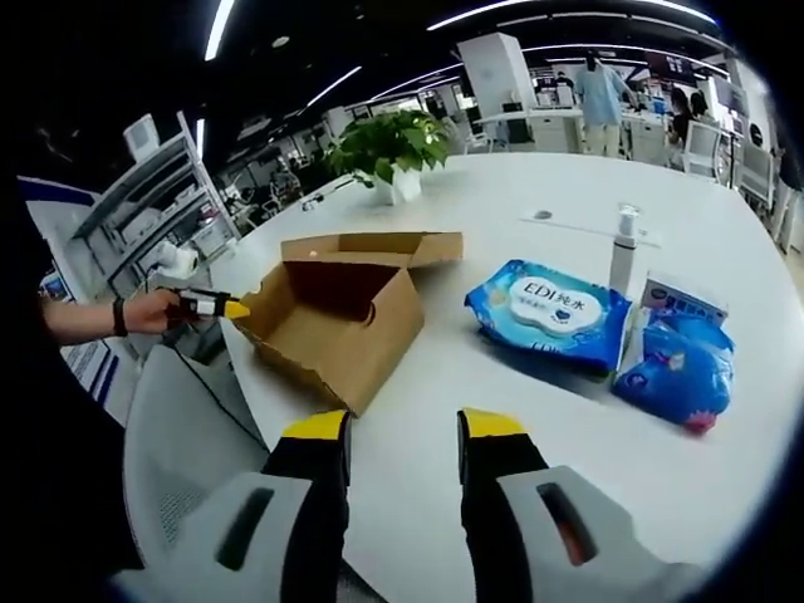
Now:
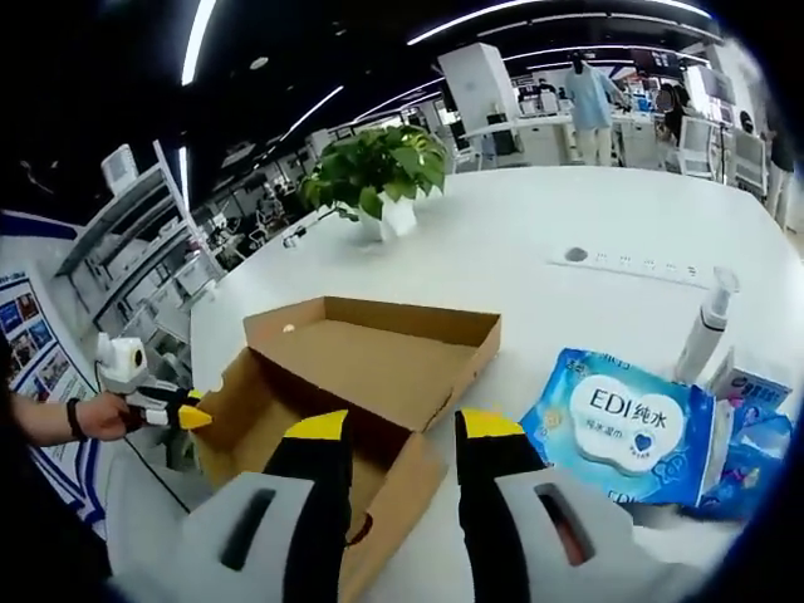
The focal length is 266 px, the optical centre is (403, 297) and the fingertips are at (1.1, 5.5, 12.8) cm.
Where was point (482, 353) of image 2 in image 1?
[447, 249]
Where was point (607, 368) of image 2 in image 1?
[541, 273]
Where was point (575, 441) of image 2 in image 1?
[511, 309]
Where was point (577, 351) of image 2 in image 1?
[519, 261]
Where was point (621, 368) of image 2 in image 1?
[551, 273]
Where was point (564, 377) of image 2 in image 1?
[509, 276]
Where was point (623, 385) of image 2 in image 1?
[553, 283]
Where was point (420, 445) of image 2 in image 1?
[406, 277]
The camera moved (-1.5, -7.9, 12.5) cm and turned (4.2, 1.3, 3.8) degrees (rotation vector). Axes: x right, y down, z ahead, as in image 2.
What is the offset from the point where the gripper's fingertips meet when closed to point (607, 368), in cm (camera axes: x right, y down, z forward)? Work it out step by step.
In image 1: (541, 273)
Lens distortion: too large to triangulate
Depth by eye ≈ 17.1 cm
Right of the camera ≈ 17.5 cm
Down from the camera ≈ 6.1 cm
From the fingertips = (right, down, depth) − fingertips = (17.5, 6.1, 17.1) − (1.1, 5.5, 12.8) = (16.4, 0.6, 4.3) cm
Between the fingers? no
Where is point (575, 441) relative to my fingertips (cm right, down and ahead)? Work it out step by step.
In image 1: (511, 309)
Lens distortion: too large to triangulate
Depth by eye ≈ 14.2 cm
Right of the camera ≈ 12.6 cm
Down from the camera ≈ 10.6 cm
From the fingertips = (right, down, depth) − fingertips = (12.6, 10.6, 14.2) − (1.1, 5.5, 12.8) = (11.5, 5.1, 1.4) cm
Between the fingers? no
